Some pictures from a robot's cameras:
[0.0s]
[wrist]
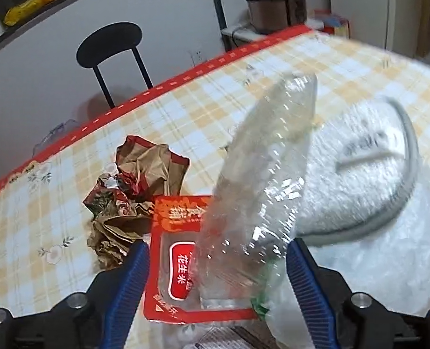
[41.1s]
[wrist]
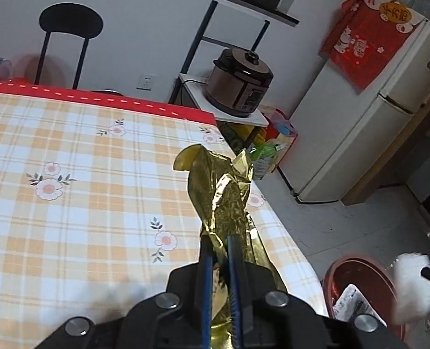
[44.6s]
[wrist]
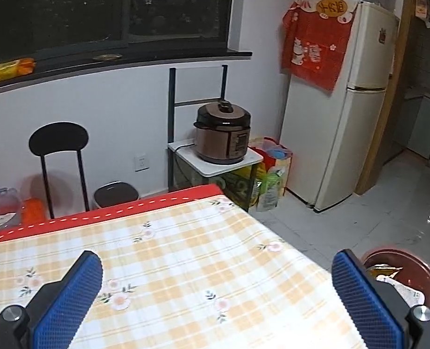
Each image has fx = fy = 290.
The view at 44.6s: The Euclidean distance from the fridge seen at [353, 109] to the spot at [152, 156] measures 1193 millimetres.
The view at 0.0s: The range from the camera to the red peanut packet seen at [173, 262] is 216 millimetres.
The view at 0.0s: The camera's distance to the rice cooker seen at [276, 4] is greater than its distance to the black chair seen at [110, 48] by 187 millimetres.
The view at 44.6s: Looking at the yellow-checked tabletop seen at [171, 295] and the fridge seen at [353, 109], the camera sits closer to the yellow-checked tabletop.
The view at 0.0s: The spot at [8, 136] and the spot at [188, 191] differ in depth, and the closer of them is the spot at [188, 191].
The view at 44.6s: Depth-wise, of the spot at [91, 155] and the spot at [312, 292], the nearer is the spot at [312, 292].
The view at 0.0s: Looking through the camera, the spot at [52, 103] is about 1118 millimetres away.
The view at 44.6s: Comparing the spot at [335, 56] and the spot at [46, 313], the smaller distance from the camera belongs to the spot at [46, 313].
